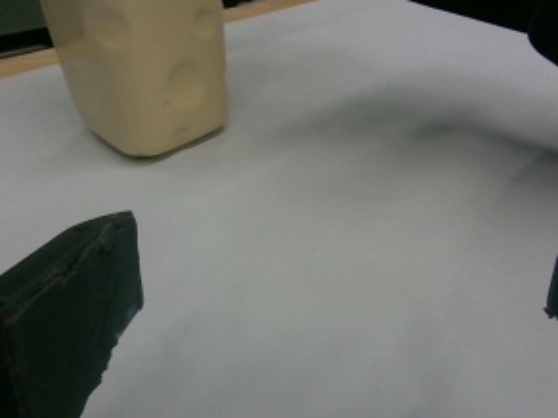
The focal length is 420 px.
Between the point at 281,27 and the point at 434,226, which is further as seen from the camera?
the point at 281,27

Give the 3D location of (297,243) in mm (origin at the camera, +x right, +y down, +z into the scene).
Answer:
(10, 19, 222)

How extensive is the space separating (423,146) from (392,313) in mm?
154

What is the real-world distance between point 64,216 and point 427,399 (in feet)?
0.67

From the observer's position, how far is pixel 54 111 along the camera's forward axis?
1.067ft

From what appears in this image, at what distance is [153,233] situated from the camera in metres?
0.23

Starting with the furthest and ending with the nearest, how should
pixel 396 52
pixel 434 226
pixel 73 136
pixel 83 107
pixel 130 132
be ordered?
1. pixel 396 52
2. pixel 73 136
3. pixel 83 107
4. pixel 130 132
5. pixel 434 226

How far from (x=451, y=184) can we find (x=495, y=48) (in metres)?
0.28

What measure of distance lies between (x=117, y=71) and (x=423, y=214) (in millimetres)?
189

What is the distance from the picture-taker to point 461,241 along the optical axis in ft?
0.73

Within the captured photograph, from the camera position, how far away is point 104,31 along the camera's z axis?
0.22 metres

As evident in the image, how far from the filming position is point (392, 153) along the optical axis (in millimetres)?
288

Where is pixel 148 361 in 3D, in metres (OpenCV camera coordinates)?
(-0.053, 0.062, 0.171)

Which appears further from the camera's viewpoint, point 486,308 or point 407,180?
point 407,180

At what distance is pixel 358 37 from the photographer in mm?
465

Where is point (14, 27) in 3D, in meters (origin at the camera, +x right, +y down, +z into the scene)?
(-0.929, -0.639, 1.523)

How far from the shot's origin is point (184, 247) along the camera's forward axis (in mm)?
219

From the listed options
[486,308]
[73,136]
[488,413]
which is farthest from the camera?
[73,136]

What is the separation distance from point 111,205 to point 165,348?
103 mm

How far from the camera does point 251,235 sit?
0.23m

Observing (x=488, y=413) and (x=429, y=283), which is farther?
(x=429, y=283)

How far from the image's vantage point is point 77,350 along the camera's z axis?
69mm

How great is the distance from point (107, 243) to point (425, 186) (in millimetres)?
223
